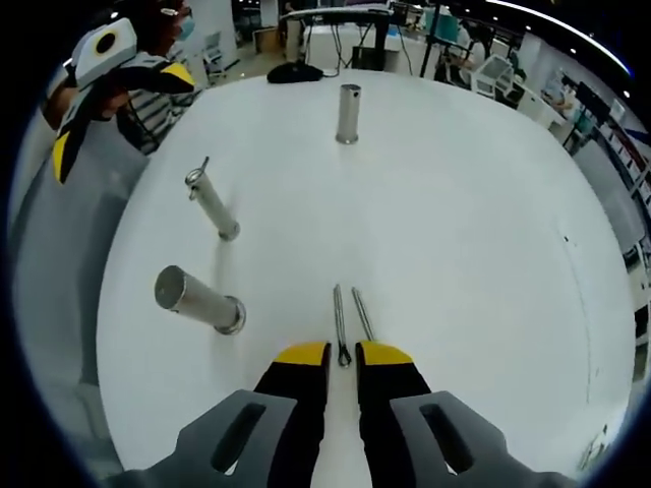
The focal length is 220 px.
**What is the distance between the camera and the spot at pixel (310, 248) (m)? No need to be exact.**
0.15 metres

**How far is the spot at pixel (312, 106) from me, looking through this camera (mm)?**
259 millimetres

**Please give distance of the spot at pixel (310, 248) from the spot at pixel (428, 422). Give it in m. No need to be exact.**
0.13 metres

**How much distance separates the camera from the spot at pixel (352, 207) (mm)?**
170 millimetres

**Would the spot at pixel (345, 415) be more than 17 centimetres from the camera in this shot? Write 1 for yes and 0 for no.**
0

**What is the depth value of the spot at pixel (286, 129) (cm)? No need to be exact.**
23 centimetres

